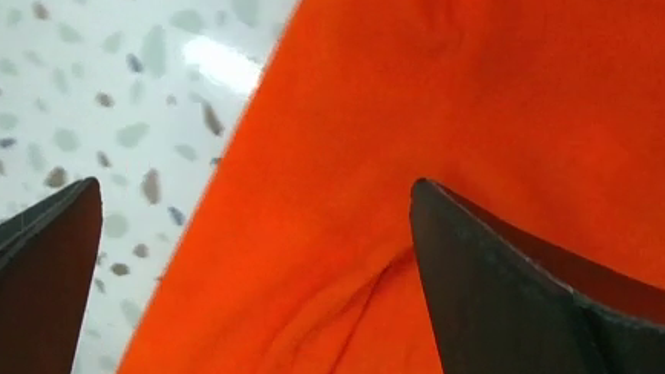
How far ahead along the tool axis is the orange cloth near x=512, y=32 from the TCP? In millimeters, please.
80 millimeters
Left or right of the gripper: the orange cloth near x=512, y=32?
right
